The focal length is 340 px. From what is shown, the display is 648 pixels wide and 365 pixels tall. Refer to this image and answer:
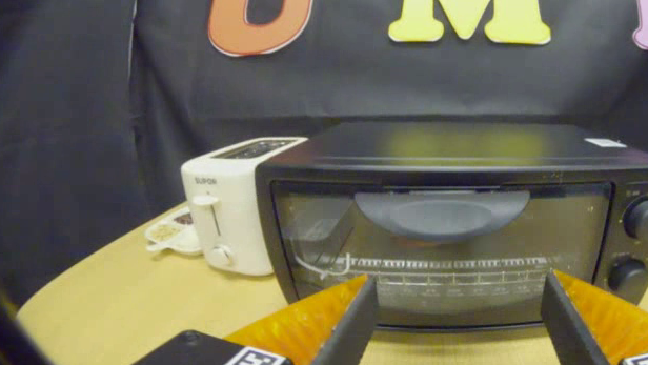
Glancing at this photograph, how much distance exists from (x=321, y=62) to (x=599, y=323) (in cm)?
69.9

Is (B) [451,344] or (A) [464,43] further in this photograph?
(A) [464,43]

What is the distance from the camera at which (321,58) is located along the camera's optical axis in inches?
26.58

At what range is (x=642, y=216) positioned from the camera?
140 millimetres

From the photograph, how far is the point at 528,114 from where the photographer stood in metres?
0.571

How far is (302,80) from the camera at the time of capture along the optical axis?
694 millimetres

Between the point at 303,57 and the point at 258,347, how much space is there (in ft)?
2.260

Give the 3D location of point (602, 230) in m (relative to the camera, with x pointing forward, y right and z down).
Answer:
(0.164, 0.175, 0.043)

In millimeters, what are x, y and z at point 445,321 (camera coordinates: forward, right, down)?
(225, 80, 123)

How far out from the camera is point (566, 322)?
0.288 ft

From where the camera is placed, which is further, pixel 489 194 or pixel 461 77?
pixel 461 77

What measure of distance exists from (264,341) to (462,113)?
2.057 ft

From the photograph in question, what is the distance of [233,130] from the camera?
765 mm

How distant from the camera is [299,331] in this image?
4.31 inches

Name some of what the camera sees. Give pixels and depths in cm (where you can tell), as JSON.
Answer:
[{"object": "white pop-up toaster", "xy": [230, 202], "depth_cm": 34.3}, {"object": "curved dark handle", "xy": [440, 210]}, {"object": "small white dish", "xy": [171, 235]}]

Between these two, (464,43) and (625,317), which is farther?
(464,43)

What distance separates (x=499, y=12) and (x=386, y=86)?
0.308 metres

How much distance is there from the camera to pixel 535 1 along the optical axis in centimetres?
52.2
